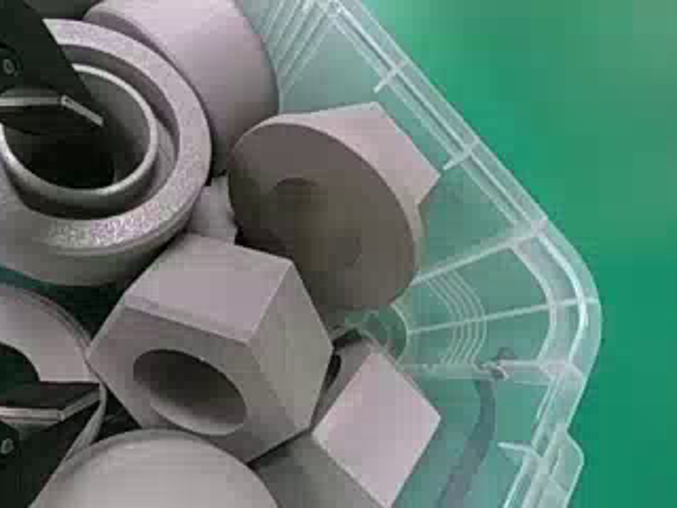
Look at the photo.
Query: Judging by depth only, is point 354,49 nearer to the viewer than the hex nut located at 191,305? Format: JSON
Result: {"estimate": false}
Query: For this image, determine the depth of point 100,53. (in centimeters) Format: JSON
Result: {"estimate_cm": 17.2}
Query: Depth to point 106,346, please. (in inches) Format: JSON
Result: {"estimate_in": 6.9}
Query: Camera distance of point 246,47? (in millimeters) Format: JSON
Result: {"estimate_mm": 210}
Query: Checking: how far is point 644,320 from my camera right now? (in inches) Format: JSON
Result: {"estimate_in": 18.3}
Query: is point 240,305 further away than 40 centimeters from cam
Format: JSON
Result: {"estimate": false}
